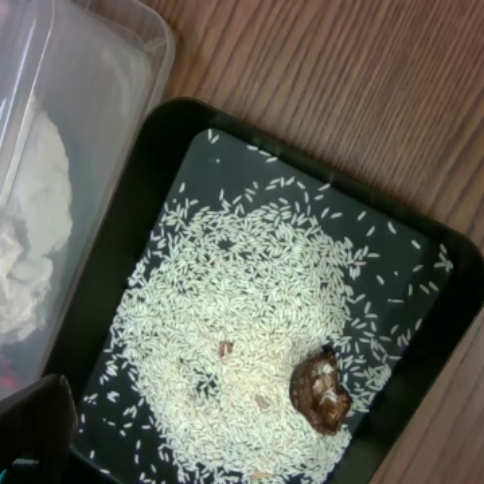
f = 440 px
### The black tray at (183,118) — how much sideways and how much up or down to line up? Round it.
5 cm left, 3 cm up

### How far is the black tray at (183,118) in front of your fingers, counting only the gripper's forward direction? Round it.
about 17 cm

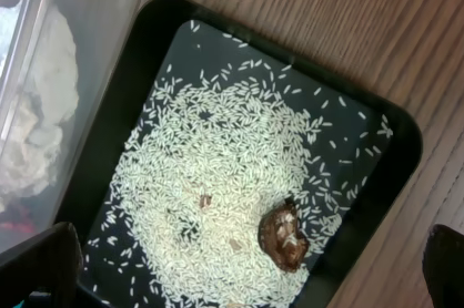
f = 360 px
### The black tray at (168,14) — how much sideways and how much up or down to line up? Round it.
6 cm left, 3 cm up

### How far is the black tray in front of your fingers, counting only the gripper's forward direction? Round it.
about 17 cm

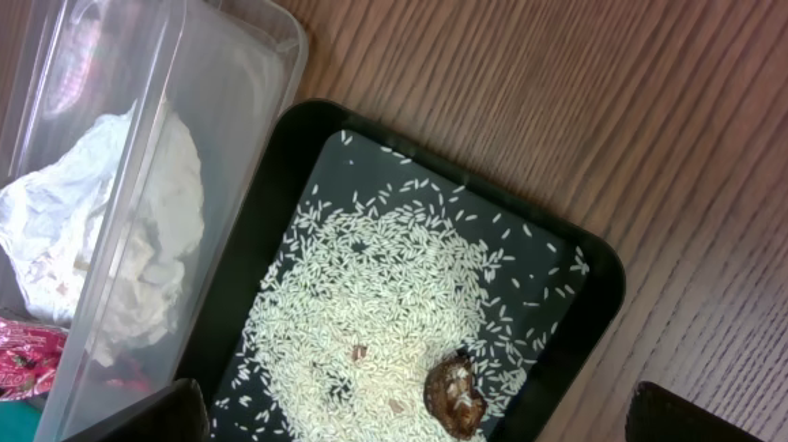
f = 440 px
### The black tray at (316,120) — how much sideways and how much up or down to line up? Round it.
5 cm left, 3 cm up

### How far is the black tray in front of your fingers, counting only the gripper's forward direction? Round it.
about 17 cm

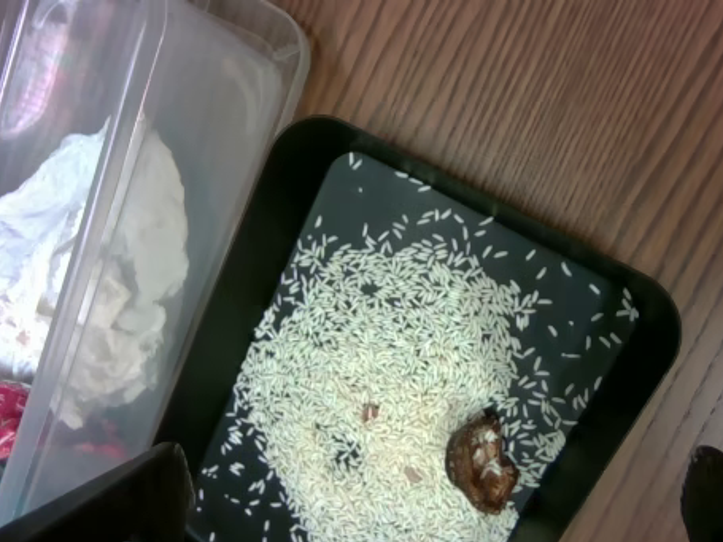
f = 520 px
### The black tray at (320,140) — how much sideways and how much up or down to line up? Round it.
5 cm left, 3 cm up

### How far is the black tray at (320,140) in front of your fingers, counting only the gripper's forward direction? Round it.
about 17 cm

